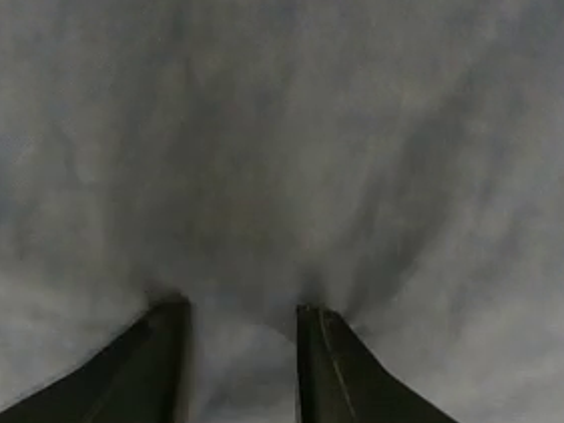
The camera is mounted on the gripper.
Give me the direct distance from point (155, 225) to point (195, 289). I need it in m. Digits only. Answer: 0.016
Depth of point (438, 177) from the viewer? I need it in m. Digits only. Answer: 0.131
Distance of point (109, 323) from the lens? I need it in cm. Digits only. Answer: 14.0
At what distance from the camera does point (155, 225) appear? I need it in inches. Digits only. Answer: 5.1
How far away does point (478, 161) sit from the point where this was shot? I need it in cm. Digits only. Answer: 12.9
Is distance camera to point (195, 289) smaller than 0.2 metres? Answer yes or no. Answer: Yes.
